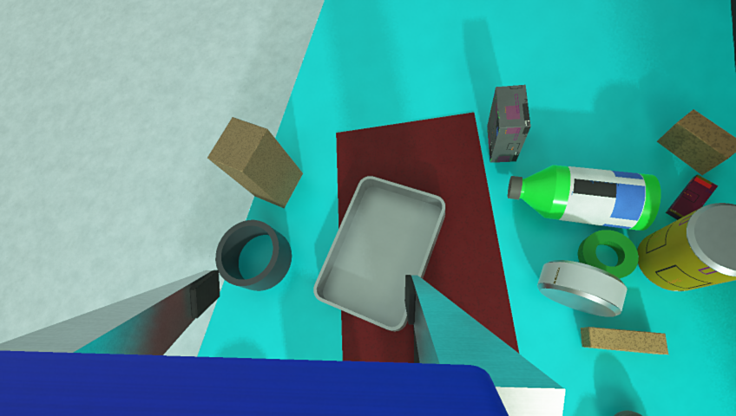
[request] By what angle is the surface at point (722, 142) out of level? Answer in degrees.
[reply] 0°
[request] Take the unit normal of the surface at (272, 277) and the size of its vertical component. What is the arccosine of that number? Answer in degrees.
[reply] 90°
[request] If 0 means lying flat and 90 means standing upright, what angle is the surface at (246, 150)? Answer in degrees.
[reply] 0°
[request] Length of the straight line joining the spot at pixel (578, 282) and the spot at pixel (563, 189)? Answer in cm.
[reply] 11.4 cm
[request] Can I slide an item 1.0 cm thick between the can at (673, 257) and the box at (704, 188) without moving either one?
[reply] Yes
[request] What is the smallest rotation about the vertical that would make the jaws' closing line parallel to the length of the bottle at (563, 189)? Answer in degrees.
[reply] 10°
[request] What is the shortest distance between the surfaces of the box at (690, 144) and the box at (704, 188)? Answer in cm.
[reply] 0.9 cm
